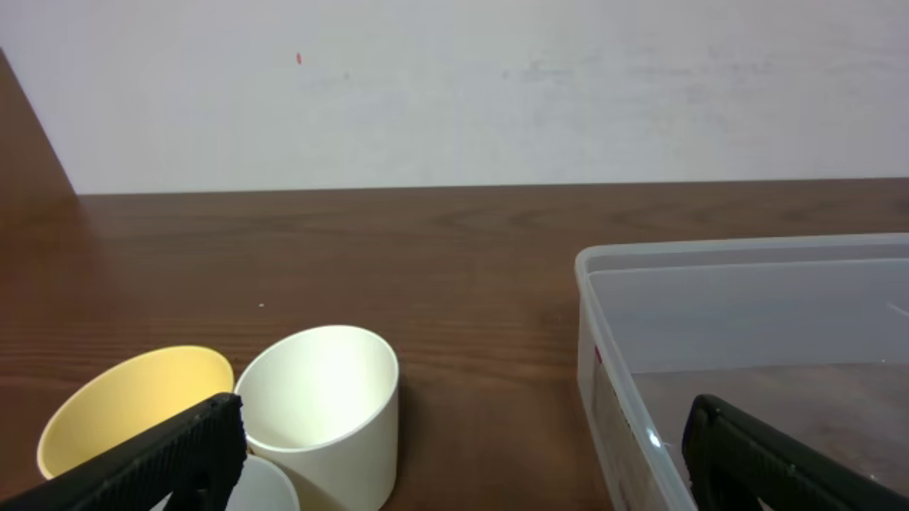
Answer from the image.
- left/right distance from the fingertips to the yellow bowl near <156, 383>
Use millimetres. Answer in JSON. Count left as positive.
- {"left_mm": 155}
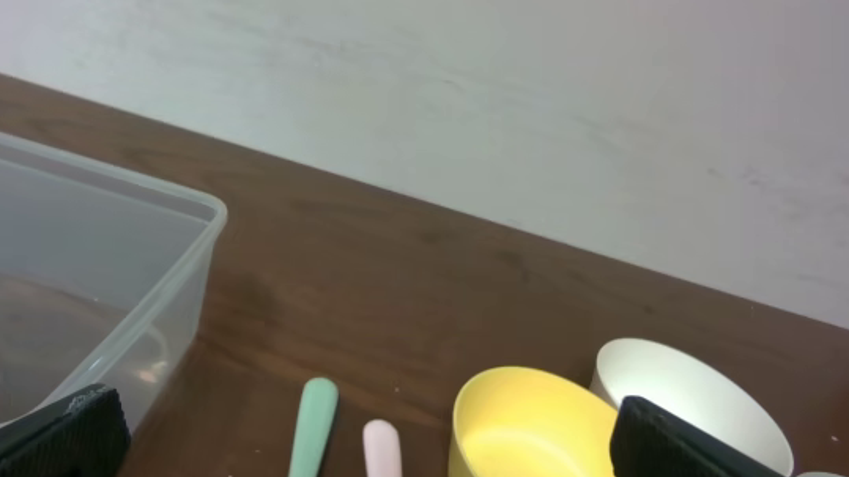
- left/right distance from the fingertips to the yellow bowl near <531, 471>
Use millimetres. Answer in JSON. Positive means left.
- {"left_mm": -104}
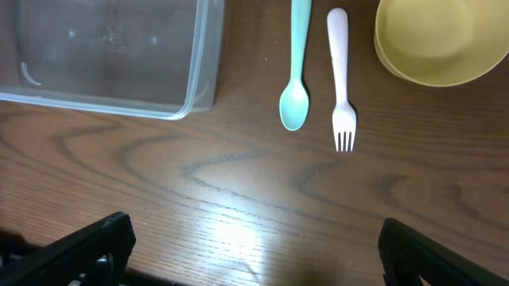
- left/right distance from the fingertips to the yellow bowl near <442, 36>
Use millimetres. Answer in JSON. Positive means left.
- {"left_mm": -200}
